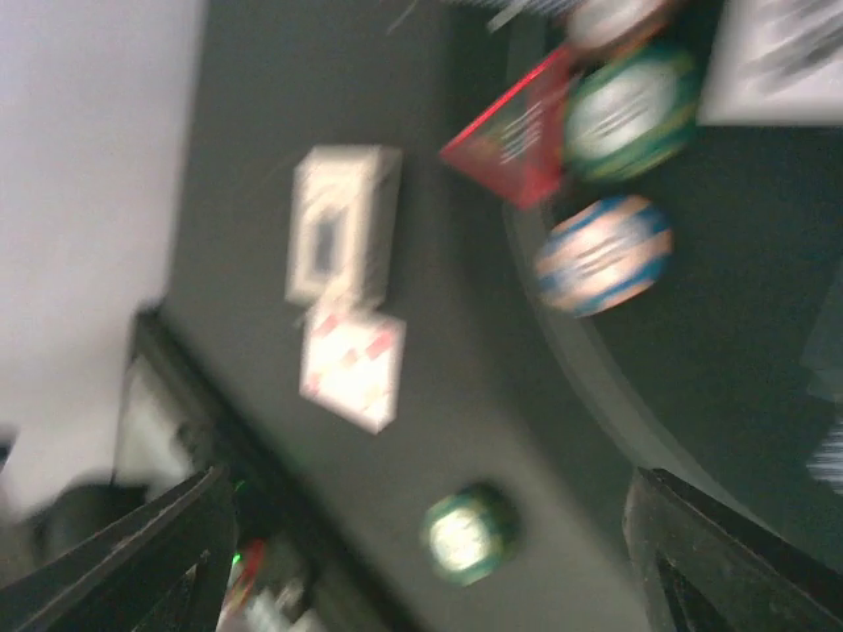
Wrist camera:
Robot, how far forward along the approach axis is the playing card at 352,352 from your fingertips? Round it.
The fingertips would draw level with the playing card at 352,352 after a forward move of 9 in.
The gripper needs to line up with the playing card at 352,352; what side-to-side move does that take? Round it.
Lining my fingers up with the playing card at 352,352 takes a sideways move of 2 in left.
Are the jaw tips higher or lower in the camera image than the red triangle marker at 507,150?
In the camera image, the jaw tips appear lower than the red triangle marker at 507,150.
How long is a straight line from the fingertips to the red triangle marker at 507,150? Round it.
From the fingertips, the distance to the red triangle marker at 507,150 comes to 7 in.
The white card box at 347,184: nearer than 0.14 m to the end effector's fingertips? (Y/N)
N
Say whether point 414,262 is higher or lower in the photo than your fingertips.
Point 414,262 is higher in the photo.
